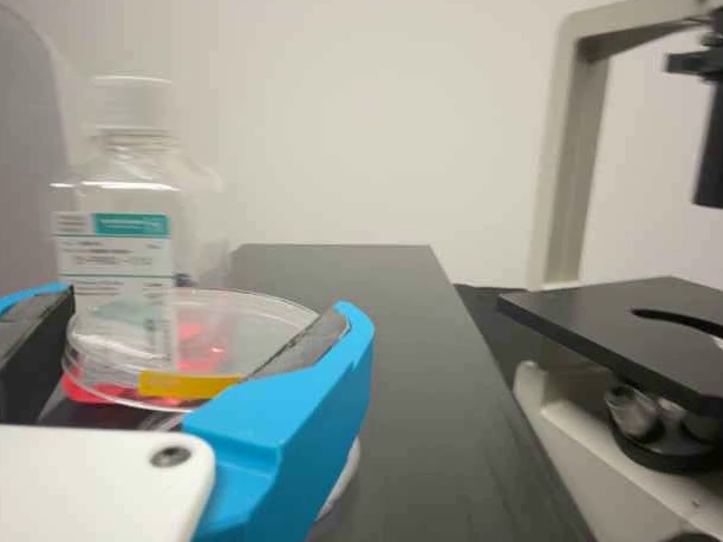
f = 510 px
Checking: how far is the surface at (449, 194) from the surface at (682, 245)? 53.4 centimetres
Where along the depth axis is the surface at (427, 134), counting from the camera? 115.2 centimetres
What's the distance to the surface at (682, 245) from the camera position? 117.5 centimetres
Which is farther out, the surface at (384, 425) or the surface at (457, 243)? the surface at (457, 243)
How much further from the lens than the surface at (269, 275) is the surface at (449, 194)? 64.4 centimetres
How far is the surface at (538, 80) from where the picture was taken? 111.0 centimetres
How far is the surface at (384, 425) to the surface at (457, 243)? 99.1 centimetres
